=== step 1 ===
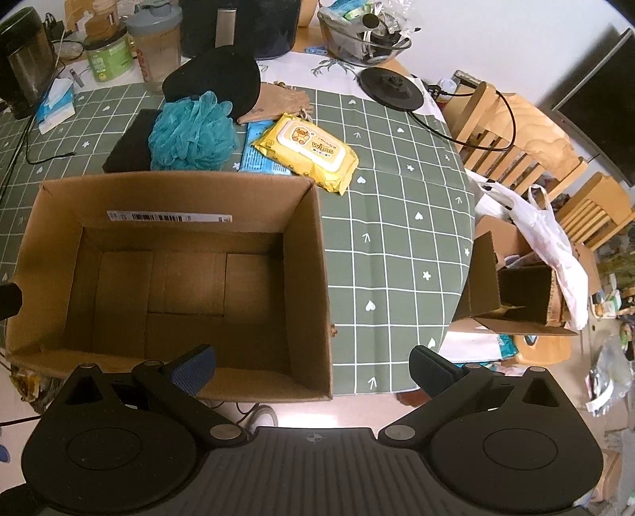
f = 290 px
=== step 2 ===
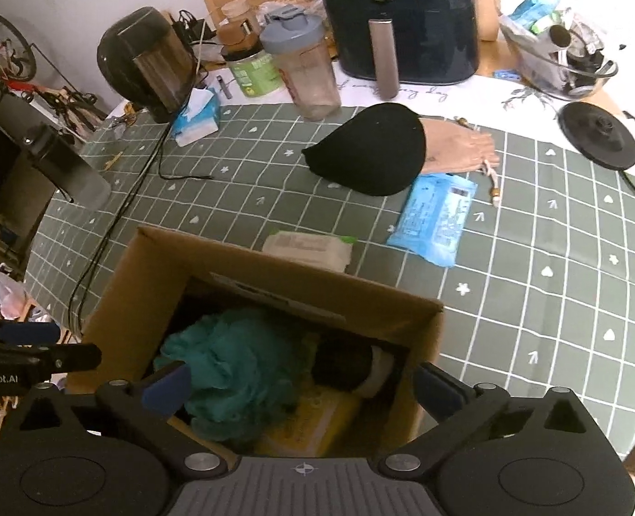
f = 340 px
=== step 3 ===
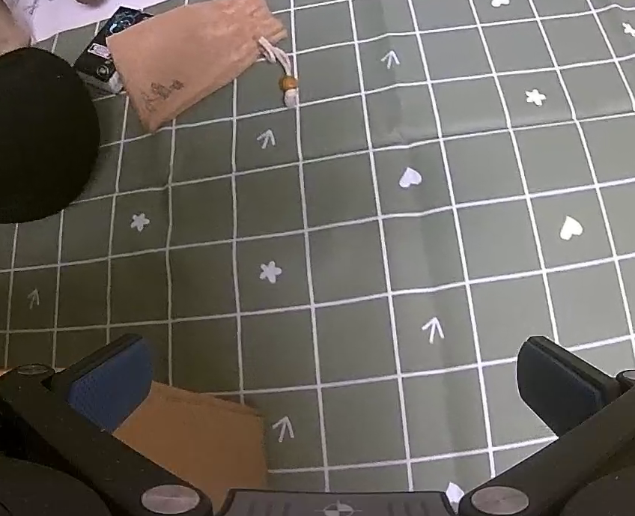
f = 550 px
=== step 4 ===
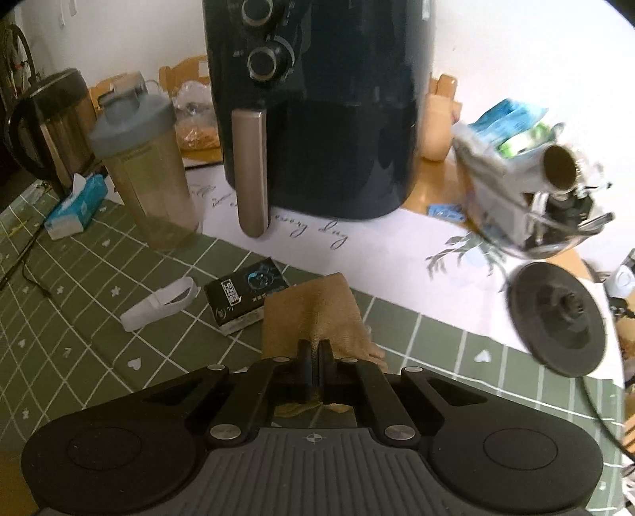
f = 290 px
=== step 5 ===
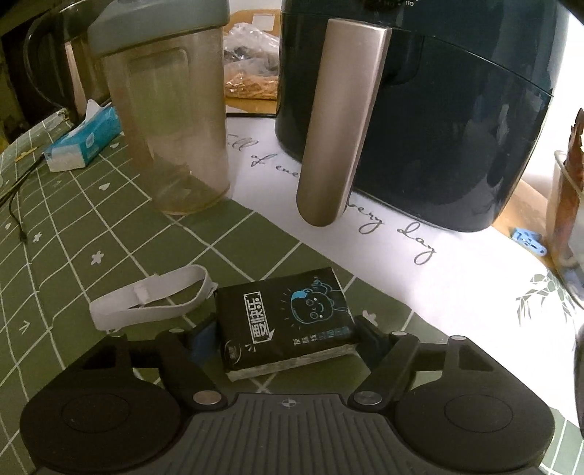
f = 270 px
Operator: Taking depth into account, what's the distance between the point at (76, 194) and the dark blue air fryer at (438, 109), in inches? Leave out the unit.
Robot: 14.1
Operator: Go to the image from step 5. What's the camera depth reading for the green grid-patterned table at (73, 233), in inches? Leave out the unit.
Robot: 8.1
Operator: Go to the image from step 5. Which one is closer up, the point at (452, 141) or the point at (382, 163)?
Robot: point at (452, 141)
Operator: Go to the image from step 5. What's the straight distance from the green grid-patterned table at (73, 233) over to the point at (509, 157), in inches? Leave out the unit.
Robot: 15.0
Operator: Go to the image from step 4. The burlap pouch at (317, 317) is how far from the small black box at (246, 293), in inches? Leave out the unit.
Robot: 4.6
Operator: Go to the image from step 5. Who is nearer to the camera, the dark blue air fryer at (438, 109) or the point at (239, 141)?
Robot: dark blue air fryer at (438, 109)
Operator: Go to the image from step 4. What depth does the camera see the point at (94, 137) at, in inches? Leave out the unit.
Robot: 7.6
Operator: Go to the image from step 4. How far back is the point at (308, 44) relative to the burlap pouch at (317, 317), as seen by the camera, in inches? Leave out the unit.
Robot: 1.5
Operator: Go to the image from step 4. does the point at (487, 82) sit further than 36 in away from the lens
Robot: Nope
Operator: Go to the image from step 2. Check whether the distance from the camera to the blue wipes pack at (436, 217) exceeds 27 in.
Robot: Nope
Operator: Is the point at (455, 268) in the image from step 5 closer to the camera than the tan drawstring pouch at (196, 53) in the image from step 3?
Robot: Yep
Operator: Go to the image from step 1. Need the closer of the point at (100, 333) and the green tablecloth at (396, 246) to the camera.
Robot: point at (100, 333)
